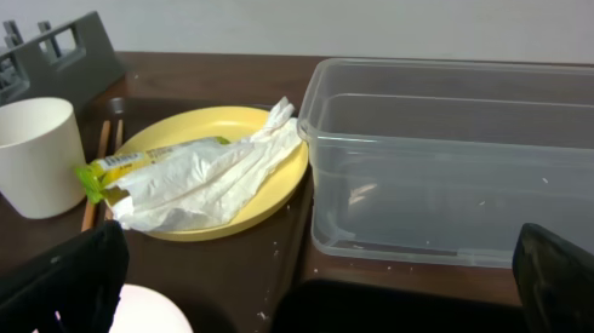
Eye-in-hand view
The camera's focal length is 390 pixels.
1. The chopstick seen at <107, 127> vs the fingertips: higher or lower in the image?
higher
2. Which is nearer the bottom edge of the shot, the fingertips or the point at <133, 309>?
the point at <133, 309>
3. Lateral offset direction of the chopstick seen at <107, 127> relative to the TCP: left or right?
left
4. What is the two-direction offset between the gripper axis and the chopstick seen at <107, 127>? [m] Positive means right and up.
(-0.238, -0.128)
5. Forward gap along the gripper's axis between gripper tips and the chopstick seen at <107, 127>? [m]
0.324
